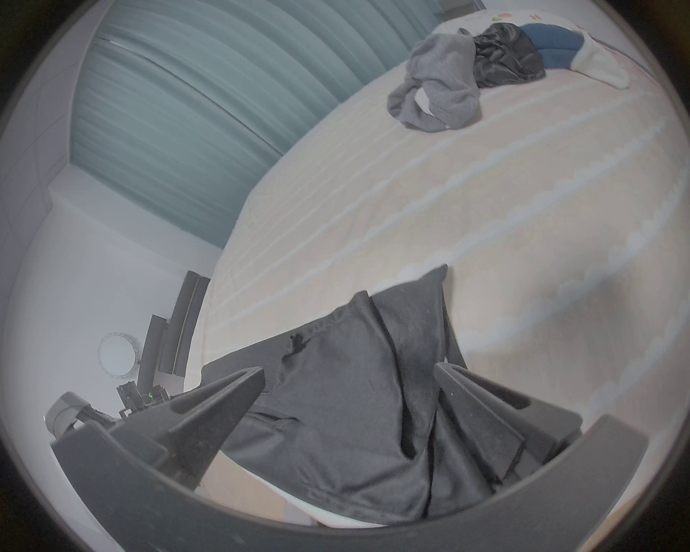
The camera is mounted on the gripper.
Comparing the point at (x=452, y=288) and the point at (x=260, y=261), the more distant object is the point at (x=260, y=261).
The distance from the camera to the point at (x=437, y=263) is 158 mm.
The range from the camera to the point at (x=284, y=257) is 366 mm.
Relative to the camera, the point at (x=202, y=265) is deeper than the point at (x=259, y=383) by 1828 mm.
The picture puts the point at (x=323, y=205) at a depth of 347 mm.
